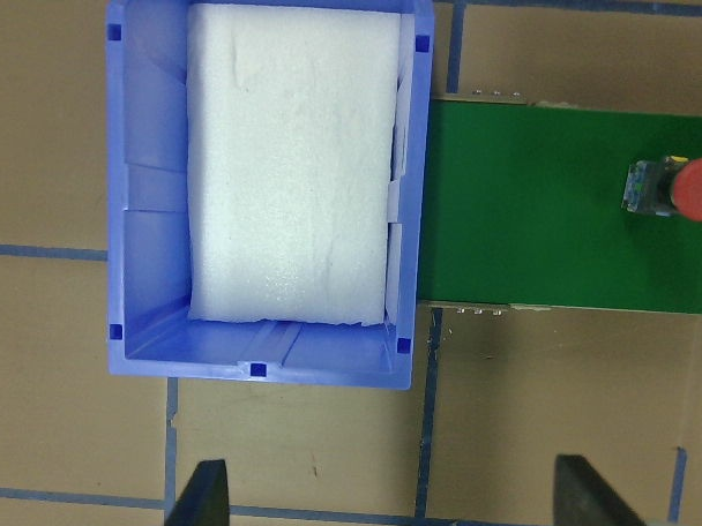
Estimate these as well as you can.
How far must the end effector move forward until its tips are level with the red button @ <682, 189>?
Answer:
Measured along the approach axis, the fingertips are short of the red button @ <682, 189> by 17.4 cm.
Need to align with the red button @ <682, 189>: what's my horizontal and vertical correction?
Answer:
Lining the jaws up with the red button @ <682, 189> requires a translation of 19.0 cm right and 9.2 cm up.
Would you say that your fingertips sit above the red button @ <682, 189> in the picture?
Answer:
No.
